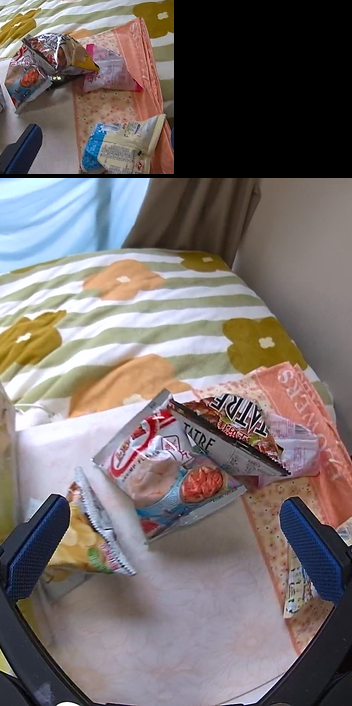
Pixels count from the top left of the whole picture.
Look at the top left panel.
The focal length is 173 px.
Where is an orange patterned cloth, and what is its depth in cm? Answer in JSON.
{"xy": [133, 107], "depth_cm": 31.0}
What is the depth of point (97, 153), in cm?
19.9
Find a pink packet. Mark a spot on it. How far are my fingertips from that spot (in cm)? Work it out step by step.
Where the fingertips would meet: at (106, 127), depth ≈ 12.9 cm
Pink packet: at (113, 70), depth ≈ 30.4 cm
Ahead = object depth − fingertip depth = 30.4 − 12.9 = 17.5 cm
Right of the fingertips ≈ 1.4 cm
Down from the fingertips ≈ -5.2 cm
Straight-line distance = √(ahead² + right² + down²) = √(17.5² + 1.4² + (-5.2)²) = 18.3 cm
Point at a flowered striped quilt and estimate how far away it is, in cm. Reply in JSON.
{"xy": [105, 0], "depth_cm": 80.7}
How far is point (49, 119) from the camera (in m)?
0.311
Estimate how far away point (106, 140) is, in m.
0.206
